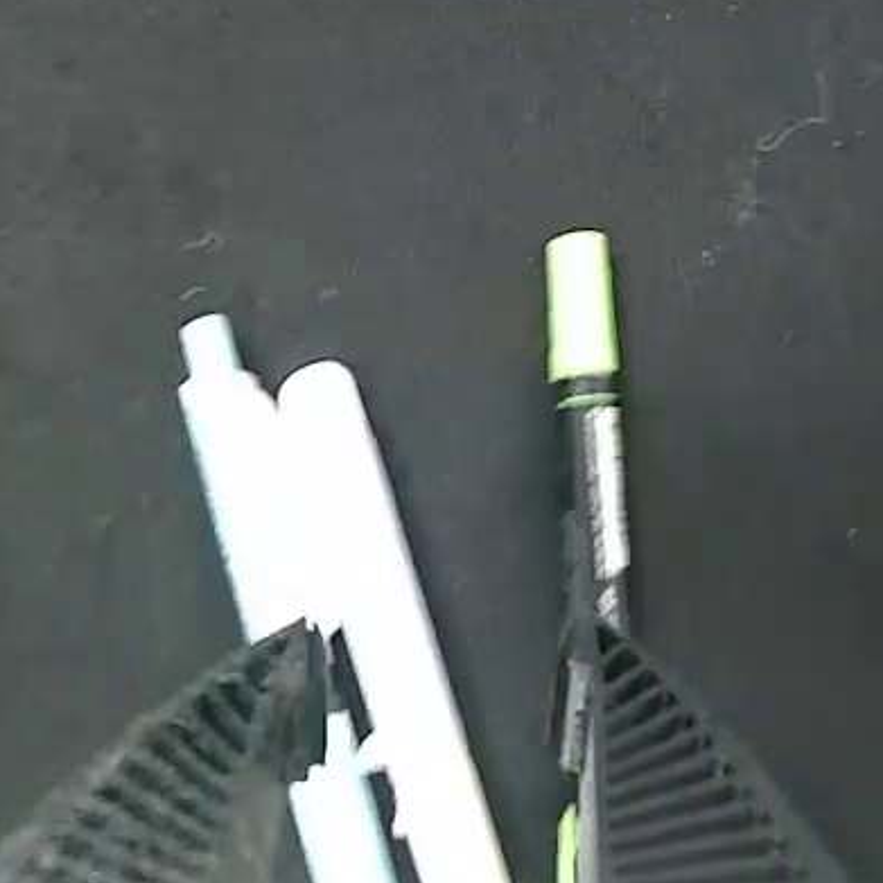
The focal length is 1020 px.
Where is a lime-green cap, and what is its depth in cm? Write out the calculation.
Position in the image: (576, 258)
Endpoints: (578, 231), (584, 375)
Apparent span = √((584 - 578)² + (375 - 231)²) = 144 px
Real span ≈ 2.6 cm
Depth = focal length × real span / apparent span = 1020 × 2.6 / 144 = 18.4 cm
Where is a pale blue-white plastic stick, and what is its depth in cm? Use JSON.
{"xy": [249, 473], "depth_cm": 17.9}
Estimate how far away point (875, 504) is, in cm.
18.9
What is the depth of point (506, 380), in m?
0.188
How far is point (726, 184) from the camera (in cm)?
19.2
